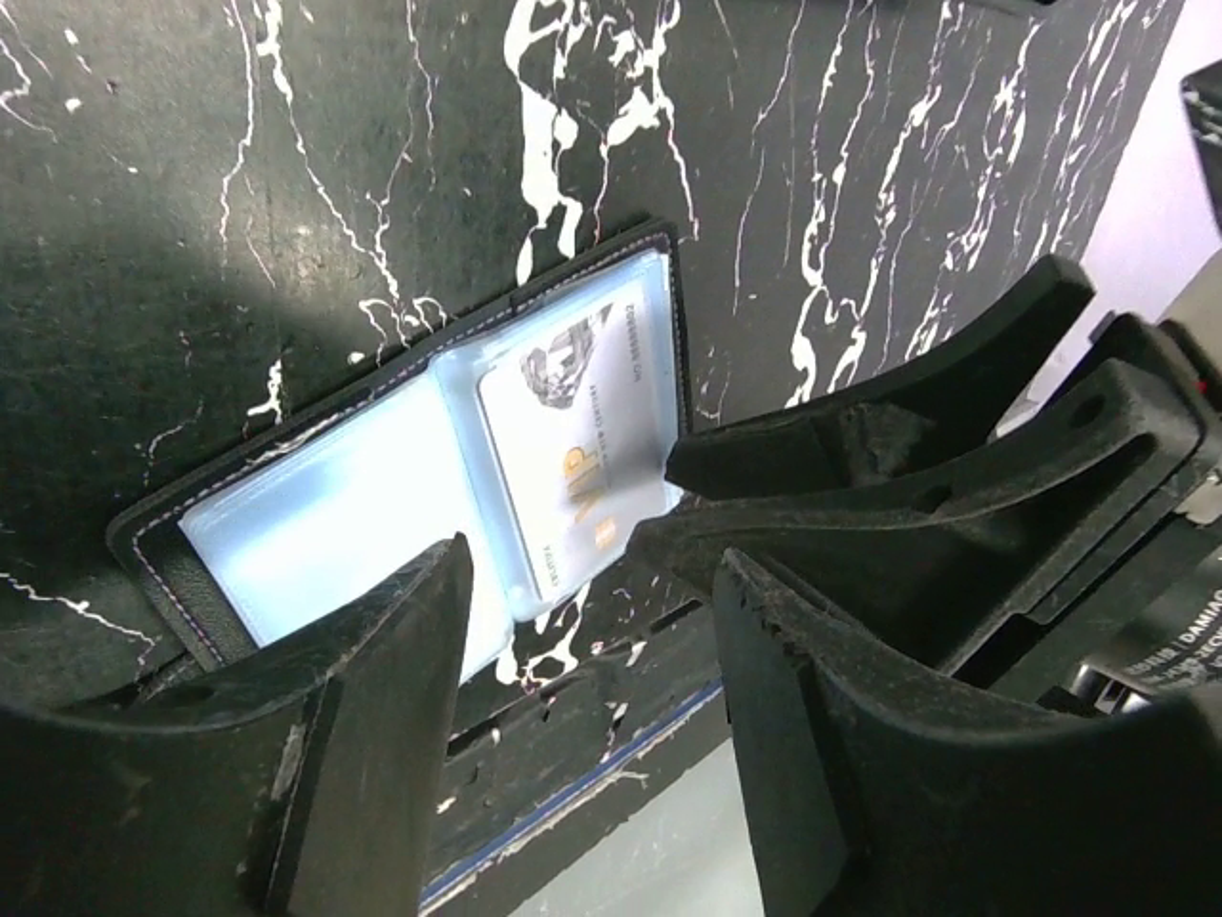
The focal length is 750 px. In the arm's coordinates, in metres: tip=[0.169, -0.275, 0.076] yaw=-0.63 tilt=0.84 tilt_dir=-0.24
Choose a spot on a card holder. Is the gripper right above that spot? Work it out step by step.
Card holder: pixel (520, 430)
Where the gripper would land: (438, 460)
Gap right in the picture ≈ 0.023 m
Gap up in the picture ≈ 0.001 m
Picture right, in the arm's axes = (cos(yaw), sin(yaw)) = (cos(-0.63), sin(-0.63)) = (0.808, -0.589)
Picture up, in the arm's axes = (-sin(yaw), cos(yaw)) = (0.589, 0.808)
Move = gap right * picture right + gap up * picture up = 0.023 * (0.808, -0.589) + 0.001 * (0.589, 0.808) = (0.019, -0.013) m
Target = tip + move = (0.169, -0.275) + (0.019, -0.013) = (0.188, -0.288) m
Length of the move = sqrt(0.019^2 + (-0.013)^2) = 0.023 m
Lined up (within 0.02 m)? 0.023 >= 0.02, so no
